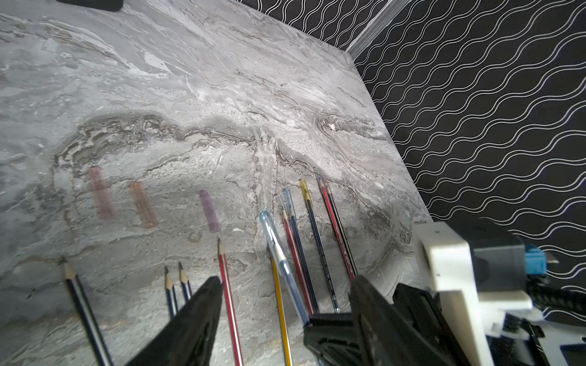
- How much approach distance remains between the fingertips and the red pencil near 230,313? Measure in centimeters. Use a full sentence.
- Ignoring sideways offset, the red pencil near 230,313 is ahead of the fingertips along the tool axis by 6.7 cm.
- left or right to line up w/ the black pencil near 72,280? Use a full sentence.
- In the photo, the black pencil near 72,280 is found to the left of the gripper.
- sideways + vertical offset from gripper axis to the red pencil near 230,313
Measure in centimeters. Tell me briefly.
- Shift 6.0 cm left and 13.1 cm down.
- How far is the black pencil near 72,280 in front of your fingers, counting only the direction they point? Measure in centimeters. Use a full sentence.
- The approach depth from the fingertips to the black pencil near 72,280 is about 4.6 cm.
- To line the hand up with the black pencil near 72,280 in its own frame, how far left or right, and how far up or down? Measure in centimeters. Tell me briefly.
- It's 17.0 cm left and 5.5 cm down.
